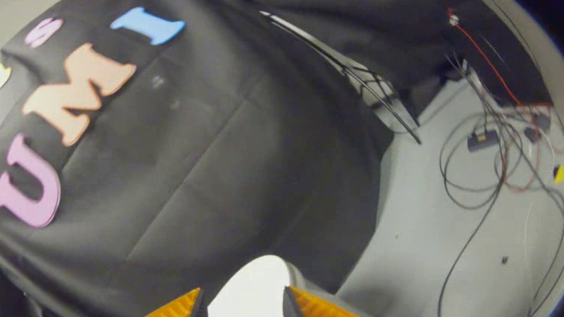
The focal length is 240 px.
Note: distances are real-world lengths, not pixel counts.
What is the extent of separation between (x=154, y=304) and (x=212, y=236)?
35.9cm

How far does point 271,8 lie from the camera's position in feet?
2.702

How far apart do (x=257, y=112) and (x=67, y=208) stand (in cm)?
70.4

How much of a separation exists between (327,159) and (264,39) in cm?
54.3

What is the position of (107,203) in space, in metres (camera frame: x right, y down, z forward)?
(-0.508, 0.139, 0.555)

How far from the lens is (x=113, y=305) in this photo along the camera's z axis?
49.7cm

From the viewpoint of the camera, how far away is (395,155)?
3.116 ft

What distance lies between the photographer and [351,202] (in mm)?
789

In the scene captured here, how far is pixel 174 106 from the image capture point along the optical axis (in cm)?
65.0

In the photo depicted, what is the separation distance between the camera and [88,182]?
546mm

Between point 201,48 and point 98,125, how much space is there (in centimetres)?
43.7

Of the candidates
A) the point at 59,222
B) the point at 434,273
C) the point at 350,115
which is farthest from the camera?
the point at 350,115

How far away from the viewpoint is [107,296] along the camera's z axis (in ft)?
1.643

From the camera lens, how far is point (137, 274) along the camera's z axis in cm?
55.5

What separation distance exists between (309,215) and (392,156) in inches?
19.98

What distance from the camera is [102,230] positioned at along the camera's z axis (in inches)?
21.04

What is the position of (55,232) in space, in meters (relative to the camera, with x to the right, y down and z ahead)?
(-0.734, 0.256, 0.480)

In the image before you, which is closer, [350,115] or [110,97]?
[110,97]

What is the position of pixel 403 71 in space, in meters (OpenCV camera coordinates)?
(0.523, -0.430, 0.850)

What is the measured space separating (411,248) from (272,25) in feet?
3.292

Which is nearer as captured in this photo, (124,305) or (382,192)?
(124,305)

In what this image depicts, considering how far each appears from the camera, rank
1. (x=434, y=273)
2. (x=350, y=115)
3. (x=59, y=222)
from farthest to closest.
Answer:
(x=350, y=115)
(x=59, y=222)
(x=434, y=273)
